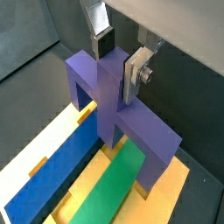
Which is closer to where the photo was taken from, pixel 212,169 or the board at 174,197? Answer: board at 174,197
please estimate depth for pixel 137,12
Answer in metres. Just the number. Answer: 0.074
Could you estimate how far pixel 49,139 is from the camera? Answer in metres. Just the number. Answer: 0.247
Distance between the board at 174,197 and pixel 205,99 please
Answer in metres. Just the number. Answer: 0.136
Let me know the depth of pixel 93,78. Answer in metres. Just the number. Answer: 0.177
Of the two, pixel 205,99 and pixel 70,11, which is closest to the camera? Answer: pixel 205,99
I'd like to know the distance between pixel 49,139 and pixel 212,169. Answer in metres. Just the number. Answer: 0.321
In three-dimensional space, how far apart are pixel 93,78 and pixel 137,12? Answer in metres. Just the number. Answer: 0.110
